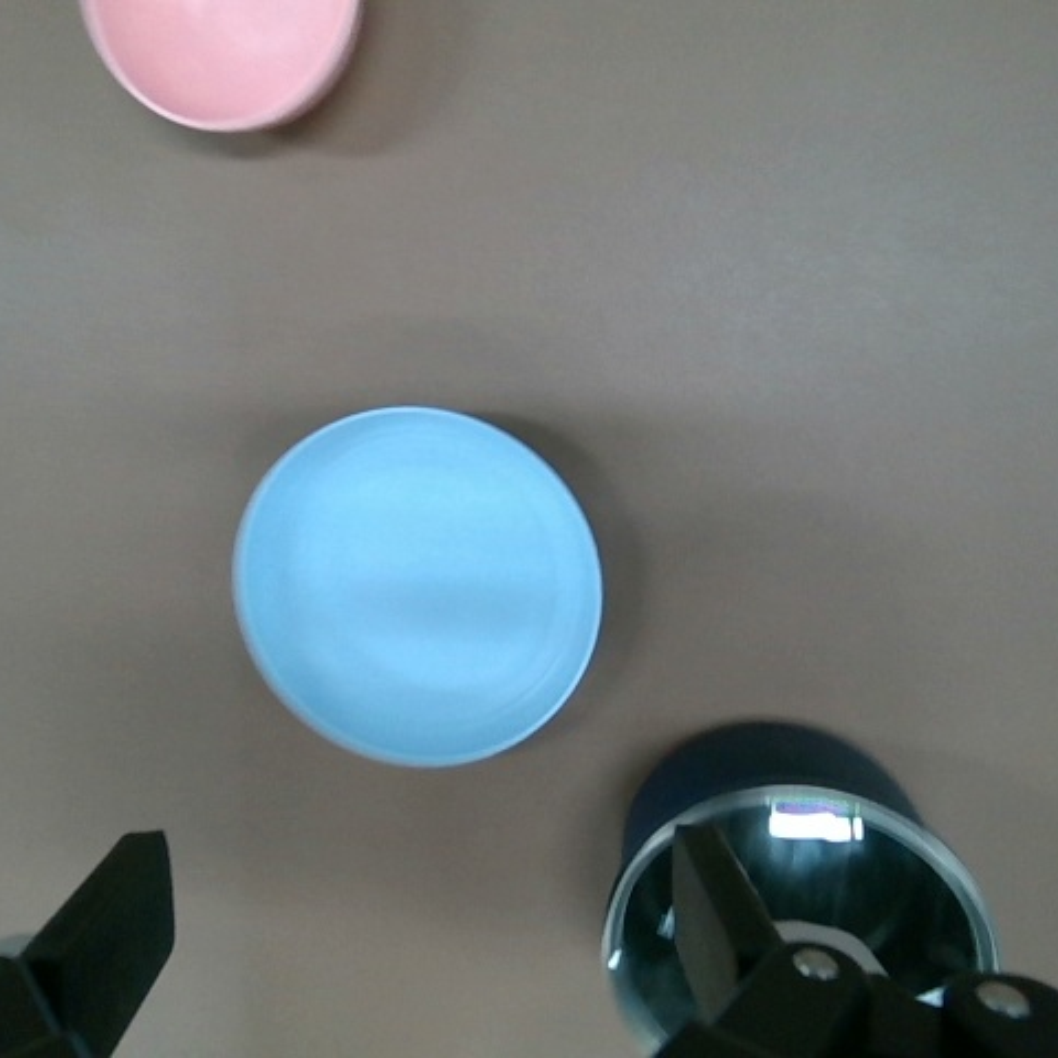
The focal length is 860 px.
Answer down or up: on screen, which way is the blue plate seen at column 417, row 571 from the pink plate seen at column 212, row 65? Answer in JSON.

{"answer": "down"}

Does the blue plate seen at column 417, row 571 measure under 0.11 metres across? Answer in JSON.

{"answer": false}

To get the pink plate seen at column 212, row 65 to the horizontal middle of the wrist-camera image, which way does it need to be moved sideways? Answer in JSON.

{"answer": "right"}

